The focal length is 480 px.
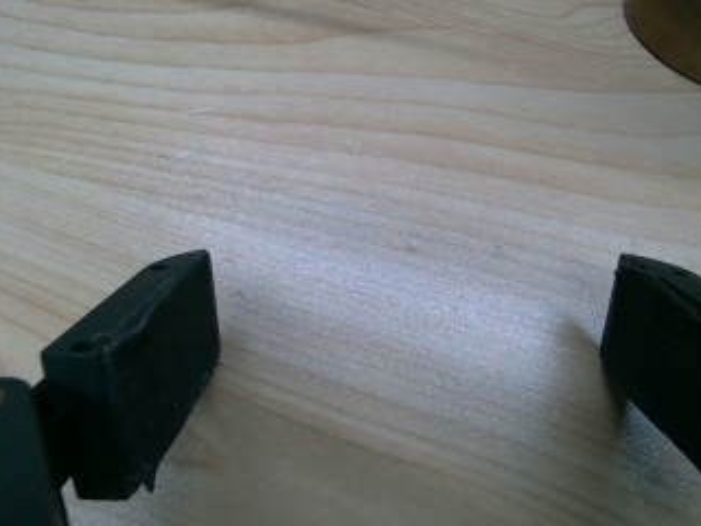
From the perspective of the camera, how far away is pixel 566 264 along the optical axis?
0.11 metres

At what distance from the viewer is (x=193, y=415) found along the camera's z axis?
9.5 cm

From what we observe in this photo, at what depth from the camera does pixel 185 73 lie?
13.9 cm

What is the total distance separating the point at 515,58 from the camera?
139 mm

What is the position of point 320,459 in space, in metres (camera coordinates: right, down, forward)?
(-0.006, 0.038, 0.091)

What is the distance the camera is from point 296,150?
4.92 inches

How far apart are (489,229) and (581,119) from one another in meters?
0.05

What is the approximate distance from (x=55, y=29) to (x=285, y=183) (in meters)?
0.10

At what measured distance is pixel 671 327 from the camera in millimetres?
69

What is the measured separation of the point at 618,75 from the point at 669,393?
0.338 feet

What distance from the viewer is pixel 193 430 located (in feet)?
0.31

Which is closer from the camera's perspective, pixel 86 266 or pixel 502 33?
pixel 86 266

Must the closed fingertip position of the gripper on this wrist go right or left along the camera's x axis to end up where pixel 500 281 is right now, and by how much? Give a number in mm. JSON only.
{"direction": "right", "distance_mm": 20}

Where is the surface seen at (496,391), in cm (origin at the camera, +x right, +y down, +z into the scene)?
(3.0, 2.6, 9.6)

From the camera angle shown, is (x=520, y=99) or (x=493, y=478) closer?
(x=493, y=478)

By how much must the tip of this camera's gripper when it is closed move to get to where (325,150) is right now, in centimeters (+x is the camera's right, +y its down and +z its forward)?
(-2.0, -3.8, 1.3)

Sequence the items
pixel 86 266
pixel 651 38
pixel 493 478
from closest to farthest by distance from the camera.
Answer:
pixel 493 478 → pixel 86 266 → pixel 651 38

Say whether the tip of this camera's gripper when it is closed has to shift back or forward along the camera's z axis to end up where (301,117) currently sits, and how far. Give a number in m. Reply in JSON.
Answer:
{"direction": "forward", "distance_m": 0.018}

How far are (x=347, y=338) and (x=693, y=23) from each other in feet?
0.41

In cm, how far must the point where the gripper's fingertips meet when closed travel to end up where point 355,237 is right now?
1.9

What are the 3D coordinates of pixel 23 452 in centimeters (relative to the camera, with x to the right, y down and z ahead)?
(-3.2, 1.8, 4.7)

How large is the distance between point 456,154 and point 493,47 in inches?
1.72

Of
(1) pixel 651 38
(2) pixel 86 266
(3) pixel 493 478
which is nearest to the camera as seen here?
(3) pixel 493 478

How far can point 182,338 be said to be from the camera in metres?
0.07

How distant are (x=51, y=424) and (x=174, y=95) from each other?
0.344 feet

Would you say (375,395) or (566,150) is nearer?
(375,395)

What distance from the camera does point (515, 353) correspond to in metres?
0.10
